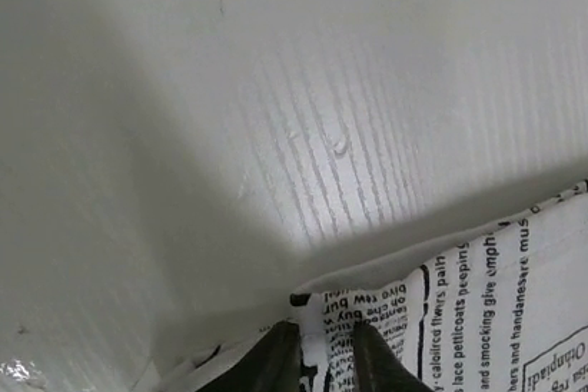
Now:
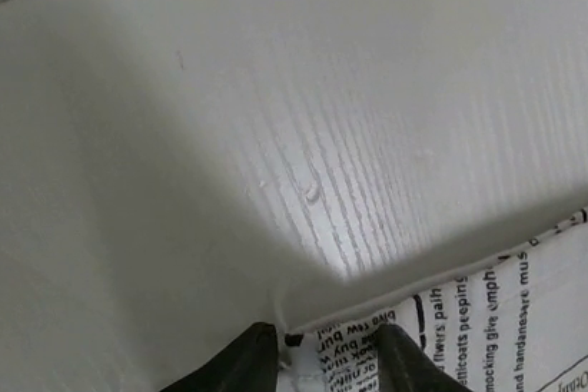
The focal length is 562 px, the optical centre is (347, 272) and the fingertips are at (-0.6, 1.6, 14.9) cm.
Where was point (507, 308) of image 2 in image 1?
[505, 274]
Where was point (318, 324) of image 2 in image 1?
[327, 281]
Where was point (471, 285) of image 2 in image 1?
[471, 250]
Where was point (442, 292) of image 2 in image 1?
[446, 259]
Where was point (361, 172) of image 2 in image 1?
[389, 129]
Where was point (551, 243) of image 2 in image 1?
[553, 212]
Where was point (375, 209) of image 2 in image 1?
[400, 167]
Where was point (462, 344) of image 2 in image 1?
[460, 308]
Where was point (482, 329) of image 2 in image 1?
[480, 294]
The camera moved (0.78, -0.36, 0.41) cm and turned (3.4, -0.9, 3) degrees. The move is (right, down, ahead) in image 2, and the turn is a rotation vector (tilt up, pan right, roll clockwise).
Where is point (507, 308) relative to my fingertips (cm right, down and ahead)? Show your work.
Match in image 1: (505, 274)
Lens distortion: small
Without the rotation = (505, 274) rotated by (-3.4, 0.9, -3) degrees = (516, 299)
Disparity in x = 516 - 507 = 9 px, too small to triangulate
Depth ≈ 16.8 cm
Right of the camera = (x - centre x) · depth / focal length = (507 - 347) · 16.8 / 562 = 4.8 cm
Down from the camera = (y - centre y) · depth / focal length = (308 - 272) · 16.8 / 562 = 1.1 cm
From the fingertips = (right, down, depth) - fingertips = (4.8, 1.1, 16.8) - (-0.6, 1.6, 14.9) = (5.4, -0.5, 1.9) cm
Would closing now pinch that exact spot? no
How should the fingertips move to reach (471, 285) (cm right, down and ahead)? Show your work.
Match in image 1: (471, 250)
Lens distortion: small
Without the rotation = (471, 250) rotated by (-3.4, 0.9, -3) degrees = (480, 277)
Disparity in x = 480 - 471 = 9 px, too small to triangulate
Depth ≈ 16.0 cm
Right of the camera = (x - centre x) · depth / focal length = (471 - 347) · 16.0 / 562 = 3.5 cm
Down from the camera = (y - centre y) · depth / focal length = (285 - 272) · 16.0 / 562 = 0.4 cm
From the fingertips = (right, down, depth) - fingertips = (3.5, 0.4, 16.0) - (-0.6, 1.6, 14.9) = (4.1, -1.2, 1.1) cm
Would closing now pinch that exact spot? no
